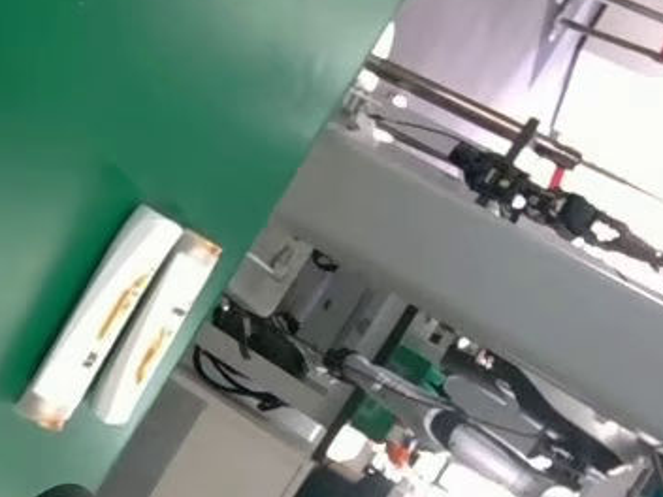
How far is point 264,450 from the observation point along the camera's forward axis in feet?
8.134

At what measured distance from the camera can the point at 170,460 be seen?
100.05 inches

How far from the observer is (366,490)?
8.773 feet

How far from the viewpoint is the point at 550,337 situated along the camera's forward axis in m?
1.555

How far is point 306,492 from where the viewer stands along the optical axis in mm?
2549
